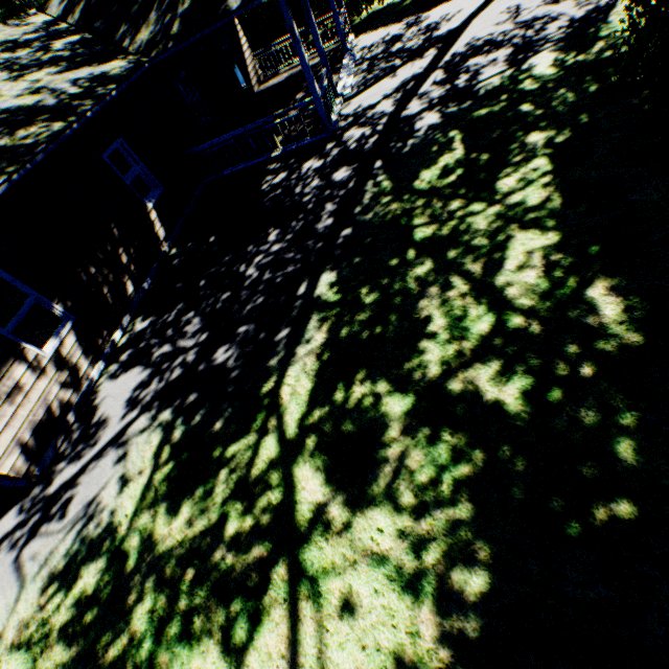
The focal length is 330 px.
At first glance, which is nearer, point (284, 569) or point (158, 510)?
point (284, 569)

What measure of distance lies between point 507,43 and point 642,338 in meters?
10.4

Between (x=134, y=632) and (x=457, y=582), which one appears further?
(x=134, y=632)

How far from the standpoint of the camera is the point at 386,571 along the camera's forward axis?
11.6 ft

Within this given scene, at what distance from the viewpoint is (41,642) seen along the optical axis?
177 inches

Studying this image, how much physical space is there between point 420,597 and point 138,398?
596 cm

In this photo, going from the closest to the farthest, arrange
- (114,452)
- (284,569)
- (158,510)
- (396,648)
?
1. (396,648)
2. (284,569)
3. (158,510)
4. (114,452)

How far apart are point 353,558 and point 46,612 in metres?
4.62

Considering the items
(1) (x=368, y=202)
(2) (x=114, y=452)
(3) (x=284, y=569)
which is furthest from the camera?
(1) (x=368, y=202)

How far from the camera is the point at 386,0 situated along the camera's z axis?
687 inches

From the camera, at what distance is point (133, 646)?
4.04 metres

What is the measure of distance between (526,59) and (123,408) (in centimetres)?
1284

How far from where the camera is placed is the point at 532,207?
5.72 metres

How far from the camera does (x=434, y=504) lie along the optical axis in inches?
147

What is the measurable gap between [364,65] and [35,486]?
16744 mm

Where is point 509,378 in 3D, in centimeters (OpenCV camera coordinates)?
(220, 56, 421)

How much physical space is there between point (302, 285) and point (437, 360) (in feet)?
10.6

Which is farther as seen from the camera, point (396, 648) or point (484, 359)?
point (484, 359)

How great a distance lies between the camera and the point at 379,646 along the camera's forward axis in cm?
321

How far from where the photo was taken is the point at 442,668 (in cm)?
298

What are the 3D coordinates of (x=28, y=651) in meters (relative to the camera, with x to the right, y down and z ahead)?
(-4.10, 4.25, 4.48)

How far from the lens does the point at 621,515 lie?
123 inches

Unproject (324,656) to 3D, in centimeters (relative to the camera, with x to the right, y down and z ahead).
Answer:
(-10, 320, 332)
